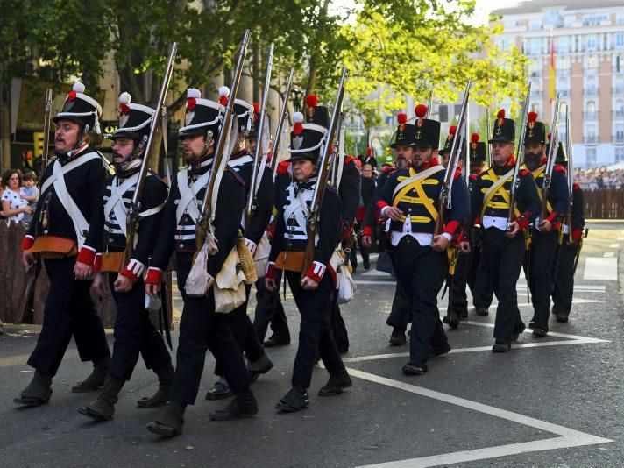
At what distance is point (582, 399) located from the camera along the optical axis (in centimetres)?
721

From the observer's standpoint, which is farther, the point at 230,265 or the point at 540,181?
the point at 540,181

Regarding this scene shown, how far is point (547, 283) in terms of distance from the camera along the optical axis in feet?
33.4

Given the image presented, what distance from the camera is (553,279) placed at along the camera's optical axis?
10971 millimetres

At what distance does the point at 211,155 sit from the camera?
6.45 m

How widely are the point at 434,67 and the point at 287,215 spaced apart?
27968 millimetres

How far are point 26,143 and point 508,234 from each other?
20923 millimetres

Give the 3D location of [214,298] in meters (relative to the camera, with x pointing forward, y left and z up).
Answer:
(6.37, 0.58, -0.38)

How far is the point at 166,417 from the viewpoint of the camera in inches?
243

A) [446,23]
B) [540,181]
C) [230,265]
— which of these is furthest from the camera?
[446,23]

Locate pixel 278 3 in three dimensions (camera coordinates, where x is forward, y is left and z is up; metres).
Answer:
(23.18, 0.73, 4.98)

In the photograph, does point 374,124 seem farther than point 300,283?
Yes

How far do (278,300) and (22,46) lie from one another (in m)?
16.2

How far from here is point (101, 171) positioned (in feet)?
24.1

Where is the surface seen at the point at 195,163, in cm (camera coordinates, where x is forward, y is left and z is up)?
(643, 69, 42)

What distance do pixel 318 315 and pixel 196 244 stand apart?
45.3 inches

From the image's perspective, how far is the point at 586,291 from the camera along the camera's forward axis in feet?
46.2

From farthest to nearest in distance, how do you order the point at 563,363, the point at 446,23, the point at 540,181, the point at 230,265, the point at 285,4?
the point at 446,23 → the point at 285,4 → the point at 540,181 → the point at 563,363 → the point at 230,265

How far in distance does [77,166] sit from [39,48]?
19155mm

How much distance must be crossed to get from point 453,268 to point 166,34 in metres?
14.7

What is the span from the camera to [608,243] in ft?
81.2

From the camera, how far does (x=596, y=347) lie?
30.6 feet

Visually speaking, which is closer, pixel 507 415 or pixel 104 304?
pixel 507 415
